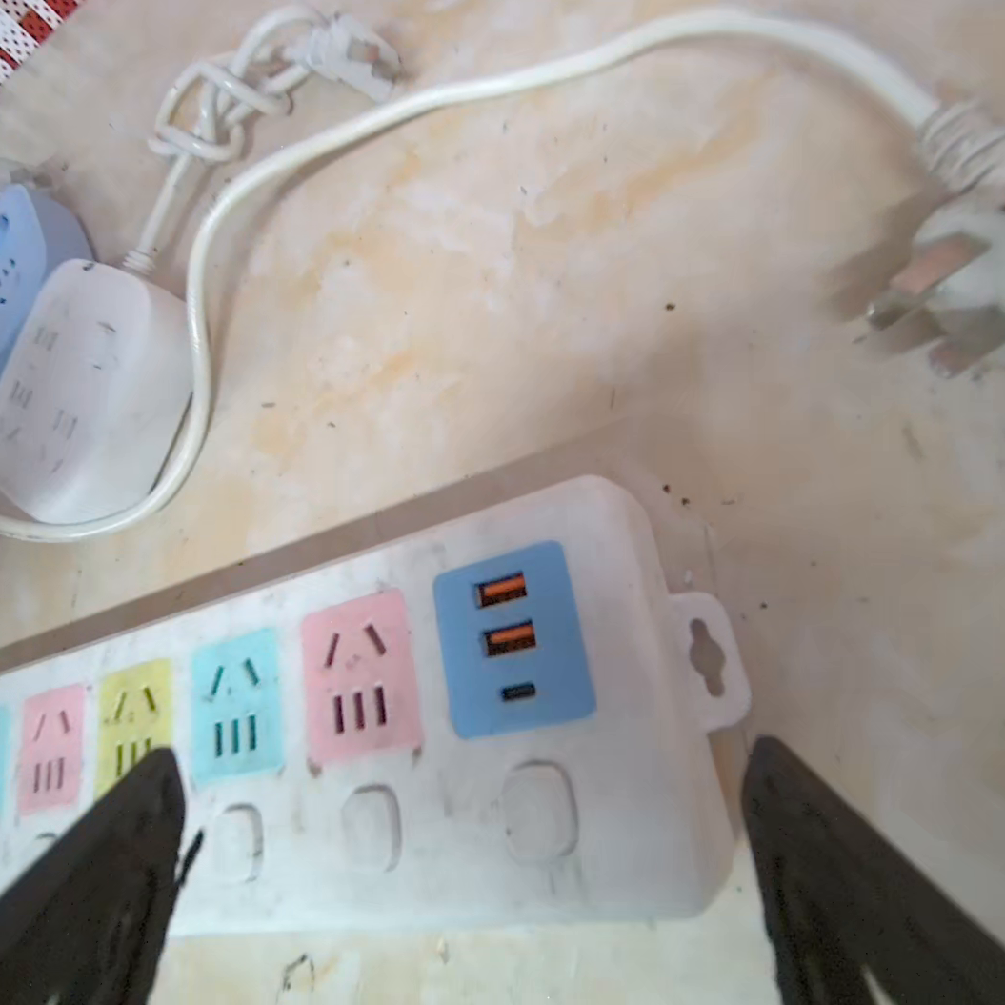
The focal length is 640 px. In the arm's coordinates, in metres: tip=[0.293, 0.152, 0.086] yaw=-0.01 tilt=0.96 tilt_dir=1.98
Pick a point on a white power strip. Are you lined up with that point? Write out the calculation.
White power strip: at (440, 715)
Where the gripper would land if lowered straight down: (554, 761)
Gap right in the picture ≈ -0.027 m
Gap up in the picture ≈ 0.008 m
Picture right, in the arm's axes = (cos(yaw), sin(yaw)) = (cos(-0.01), sin(-0.01)) = (1.000, -0.010)
Picture up, in the arm's axes = (-sin(yaw), cos(yaw)) = (0.010, 1.000)
Move = gap right × picture right + gap up × picture up = -0.027 × (1.000, -0.010) + 0.008 × (0.010, 1.000) = (-0.027, 0.008) m
Goal = tip + move = (0.293, 0.152) + (-0.027, 0.008) = (0.266, 0.160) m
Length of the move = √((-0.027)² + 0.008²) = 0.028 m
Lined up (within 0.02 m)? 0.028 ≥ 0.02, so no
